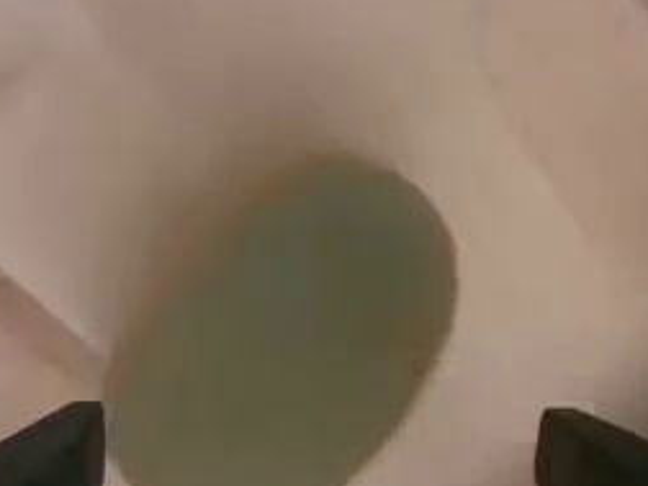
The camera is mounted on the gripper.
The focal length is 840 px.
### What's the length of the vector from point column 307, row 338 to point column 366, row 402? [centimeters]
2.1

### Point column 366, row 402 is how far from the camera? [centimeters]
18.0

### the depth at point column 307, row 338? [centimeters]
17.2

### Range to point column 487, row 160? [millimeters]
175

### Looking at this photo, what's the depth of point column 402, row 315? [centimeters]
17.7

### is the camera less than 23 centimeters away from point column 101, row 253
Yes

